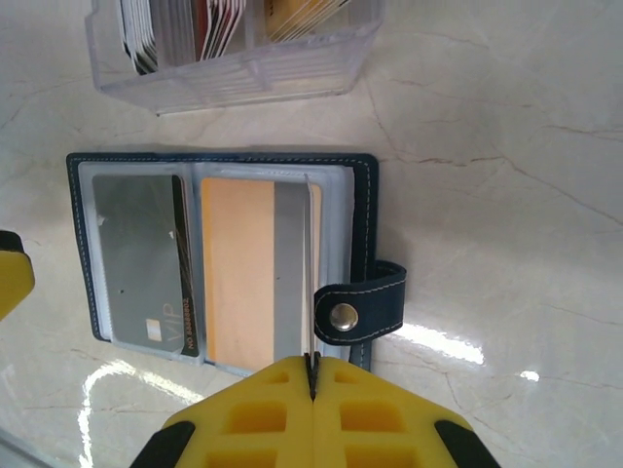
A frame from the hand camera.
Find how much the partly inserted black card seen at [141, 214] is above or below the end effector axis, per the wrist camera.
up 0.004 m
what sideways move puts the gripper in line with the partly inserted black card?
left 0.077 m
Along the gripper's pointing direction, how far is the fingertip plane from the partly inserted black card?
approximately 0.092 m
